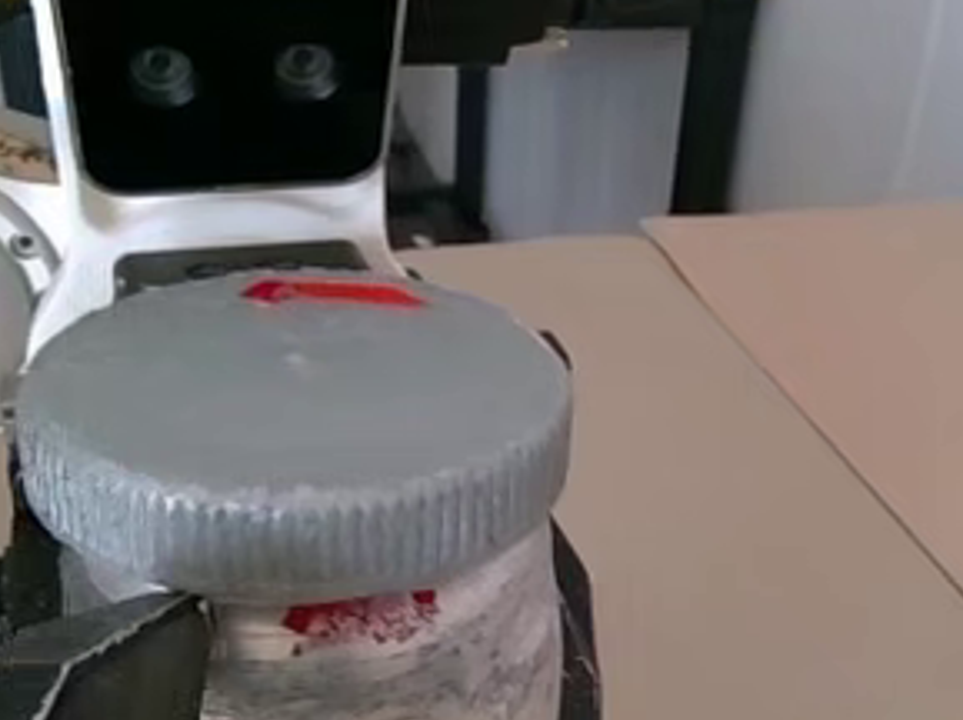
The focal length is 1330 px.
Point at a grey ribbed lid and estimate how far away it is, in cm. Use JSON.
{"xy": [248, 438], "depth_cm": 10.8}
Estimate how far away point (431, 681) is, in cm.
11.5
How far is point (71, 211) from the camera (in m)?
0.175
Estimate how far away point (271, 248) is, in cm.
18.0
